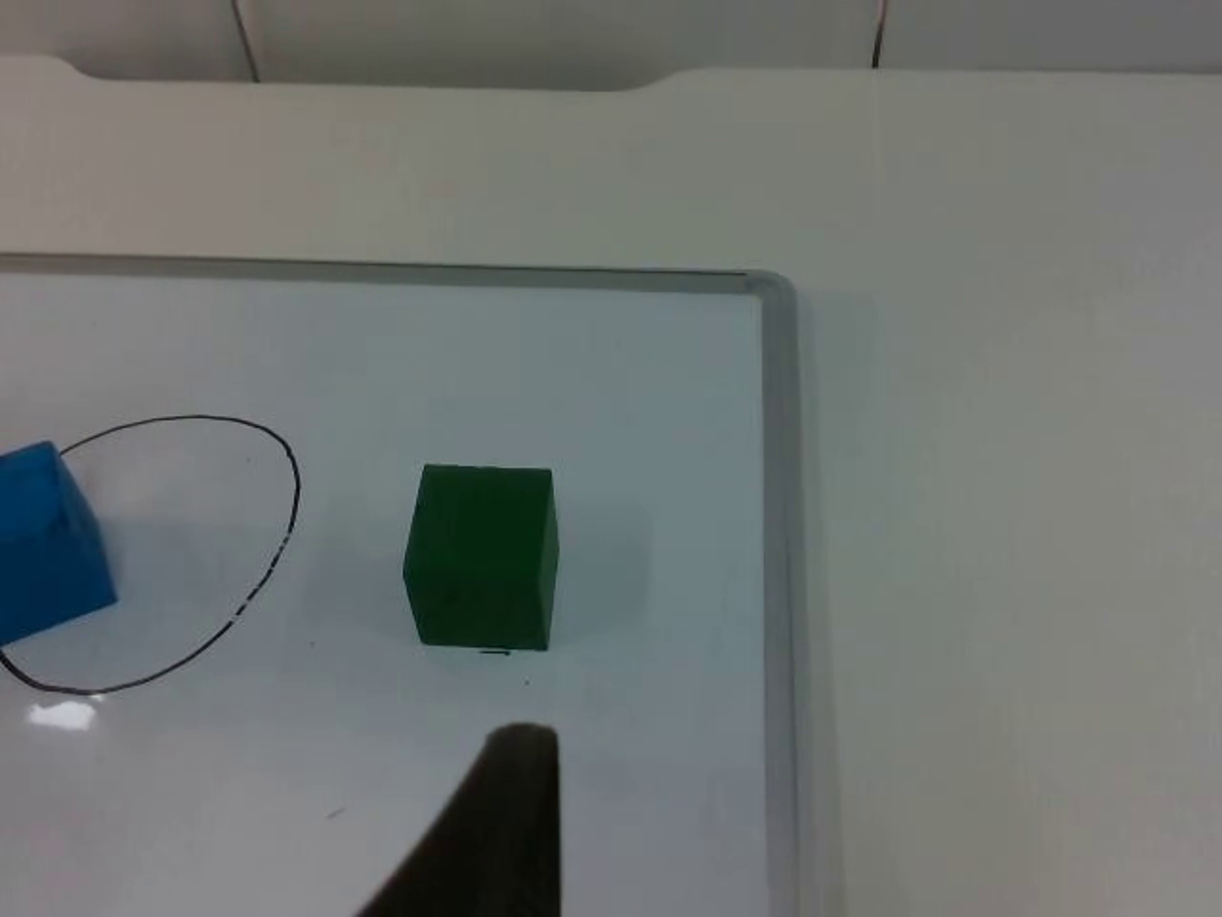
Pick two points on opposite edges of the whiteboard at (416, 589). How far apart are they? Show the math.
Physical span ≈ 26.1 cm
Endpoints: (119, 589), (789, 589)
Span in pixels = 789 − 119 = 670 px
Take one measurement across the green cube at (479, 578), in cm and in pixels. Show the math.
Physical span ≈ 6.6 cm
Endpoints: (476, 647), (486, 469)
Span in pixels = √((486 − 476)² + (647 − 469)²) = 178 px
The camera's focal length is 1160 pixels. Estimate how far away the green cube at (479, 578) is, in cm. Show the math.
Distance from the camera = focal length × physical span / span in pixels = 1160 × 6.6 / 178 = 43.0 cm
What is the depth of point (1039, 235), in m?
0.590
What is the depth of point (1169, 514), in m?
0.469
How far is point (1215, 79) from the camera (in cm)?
68.2
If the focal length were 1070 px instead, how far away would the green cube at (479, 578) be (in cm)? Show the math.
Distance from the camera = focal length × physical span / span in pixels = 1070 × 6.6 / 178 = 39.7 cm
